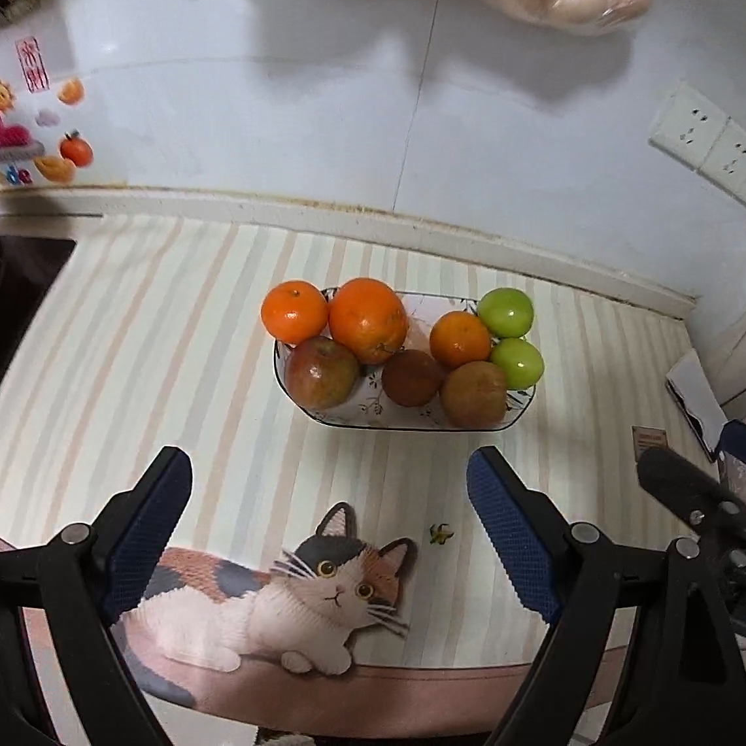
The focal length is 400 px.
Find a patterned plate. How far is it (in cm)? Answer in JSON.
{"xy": [369, 410], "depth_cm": 38.4}
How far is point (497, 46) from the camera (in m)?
0.274
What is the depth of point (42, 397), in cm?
37.4
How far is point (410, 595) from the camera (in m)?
0.301
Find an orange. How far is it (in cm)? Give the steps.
Pixel: (293, 313)
Edges: (264, 326), (323, 297)
Size in pixels = √((323 − 264)² + (326 − 297)²) = 66 px
Real size ≈ 6.1 cm
Distance from the camera = focal length × real size ÷ size in pixels = 400 × 6.1 ÷ 66 = 37.0 cm
